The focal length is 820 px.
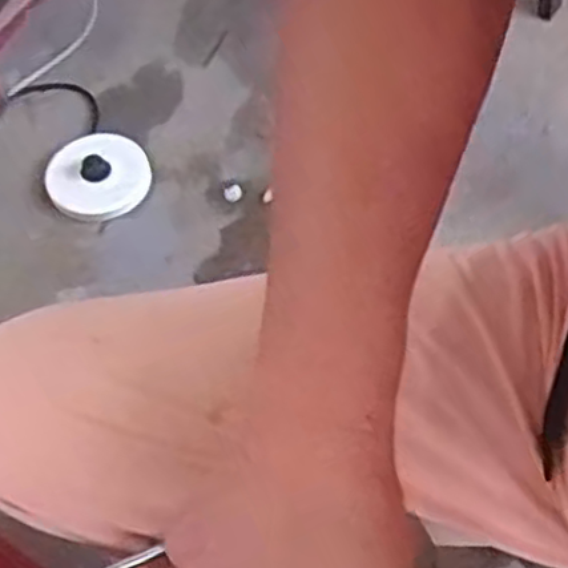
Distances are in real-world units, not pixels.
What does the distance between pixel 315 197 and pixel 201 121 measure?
32.71 inches

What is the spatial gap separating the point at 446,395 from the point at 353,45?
17.4cm

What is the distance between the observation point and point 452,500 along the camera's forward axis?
1.383 ft

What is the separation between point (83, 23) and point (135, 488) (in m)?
0.952

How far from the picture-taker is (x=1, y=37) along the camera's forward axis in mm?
1148

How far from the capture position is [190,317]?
432 mm

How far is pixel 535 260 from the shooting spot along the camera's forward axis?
1.446 feet

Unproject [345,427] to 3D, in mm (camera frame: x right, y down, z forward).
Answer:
(23, 53, 299)

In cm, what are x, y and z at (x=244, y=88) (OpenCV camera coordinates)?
(-4.7, -24.8, 114.5)

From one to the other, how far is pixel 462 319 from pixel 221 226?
2.056 ft

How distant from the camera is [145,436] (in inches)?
15.78

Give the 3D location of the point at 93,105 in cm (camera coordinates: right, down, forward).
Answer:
(-24.1, -22.2, 114.6)

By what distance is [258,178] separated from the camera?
105.3 centimetres

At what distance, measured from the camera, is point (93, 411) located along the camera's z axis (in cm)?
39.6

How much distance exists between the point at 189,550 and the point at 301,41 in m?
0.193

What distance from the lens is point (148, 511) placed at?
42.4 cm

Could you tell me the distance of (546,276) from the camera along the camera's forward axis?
0.429 metres

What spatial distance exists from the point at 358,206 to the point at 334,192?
0.010 metres
